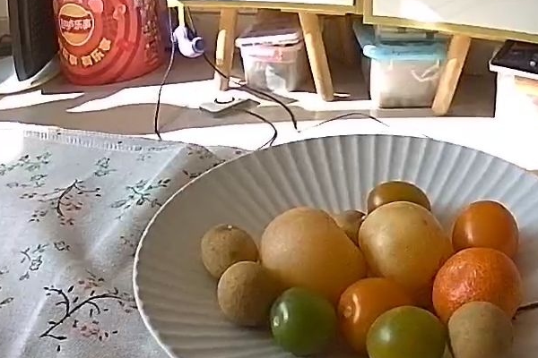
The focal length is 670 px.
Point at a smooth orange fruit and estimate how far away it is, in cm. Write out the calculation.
Pixel: (477, 273)
Edges: (432, 287), (520, 279)
Span in the image = sqrt((520 - 432)^2 + (287 - 279)^2) = 88 px
Real span ≈ 3.5 cm
Depth = focal length * real span / span in the image = 670 * 3.5 / 88 = 26.6 cm
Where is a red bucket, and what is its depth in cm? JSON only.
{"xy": [108, 6], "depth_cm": 124.2}
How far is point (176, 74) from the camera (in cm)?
135.1
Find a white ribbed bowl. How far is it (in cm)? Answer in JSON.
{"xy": [328, 172], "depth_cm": 36.0}
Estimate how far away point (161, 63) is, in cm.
137.6
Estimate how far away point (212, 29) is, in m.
1.238
